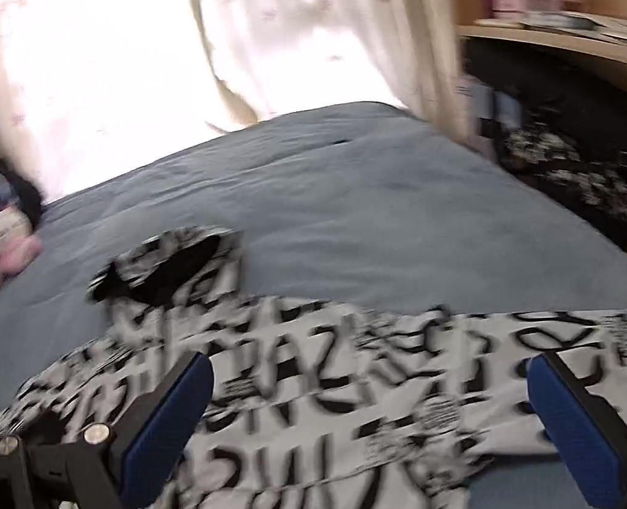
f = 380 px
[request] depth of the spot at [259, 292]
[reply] approx. 57.4 centimeters
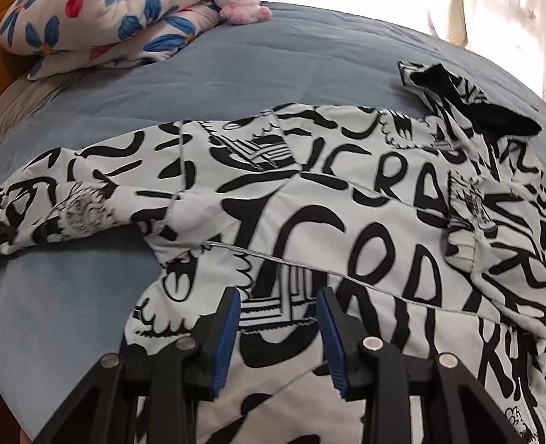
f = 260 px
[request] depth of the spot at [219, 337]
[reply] approx. 8.0 centimeters
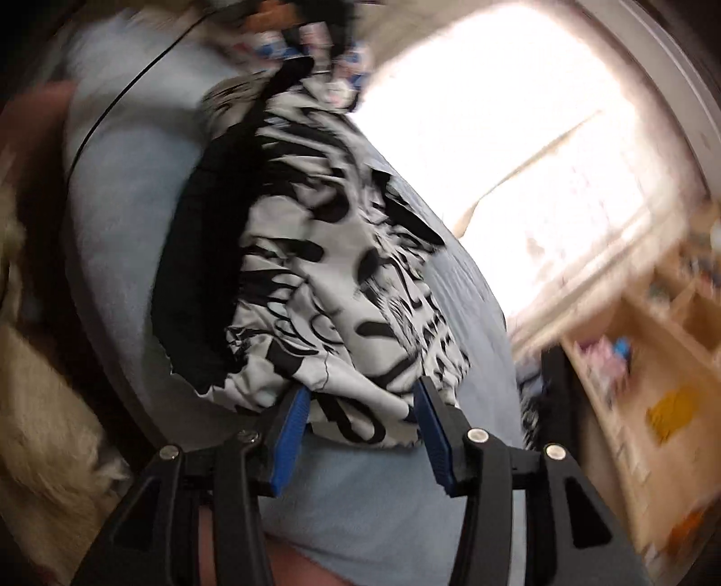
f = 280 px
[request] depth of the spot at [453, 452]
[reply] approx. 7.0 centimeters
